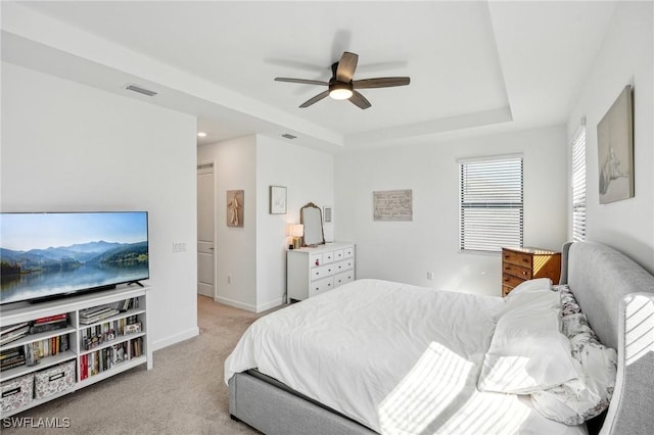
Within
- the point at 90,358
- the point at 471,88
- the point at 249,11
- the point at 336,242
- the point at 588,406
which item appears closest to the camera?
the point at 588,406

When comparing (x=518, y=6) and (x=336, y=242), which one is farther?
(x=336, y=242)

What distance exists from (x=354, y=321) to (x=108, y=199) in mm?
2492

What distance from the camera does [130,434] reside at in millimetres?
2035

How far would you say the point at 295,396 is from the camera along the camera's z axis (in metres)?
1.86

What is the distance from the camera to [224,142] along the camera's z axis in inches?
193

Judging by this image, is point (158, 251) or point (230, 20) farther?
point (158, 251)

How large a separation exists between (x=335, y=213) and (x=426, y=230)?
5.80ft

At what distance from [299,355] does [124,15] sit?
98.1 inches

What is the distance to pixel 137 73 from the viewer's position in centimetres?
256

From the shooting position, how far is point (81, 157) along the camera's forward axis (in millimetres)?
2725

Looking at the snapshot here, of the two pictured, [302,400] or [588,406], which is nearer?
[588,406]

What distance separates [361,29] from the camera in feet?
7.31

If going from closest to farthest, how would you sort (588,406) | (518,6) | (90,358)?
(588,406) → (518,6) → (90,358)

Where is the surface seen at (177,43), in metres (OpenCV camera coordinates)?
(-1.15, -1.34, 2.41)

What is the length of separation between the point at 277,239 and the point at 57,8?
3.45 meters

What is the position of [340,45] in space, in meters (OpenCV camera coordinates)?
(0.11, -1.34, 2.44)

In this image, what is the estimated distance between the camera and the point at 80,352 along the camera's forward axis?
239cm

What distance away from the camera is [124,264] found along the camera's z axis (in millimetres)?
2740

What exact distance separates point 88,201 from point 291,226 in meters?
2.78

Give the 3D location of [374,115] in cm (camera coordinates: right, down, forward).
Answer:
(64, -137, 420)

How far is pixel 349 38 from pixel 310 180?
3.22 meters

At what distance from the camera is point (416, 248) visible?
16.7 ft
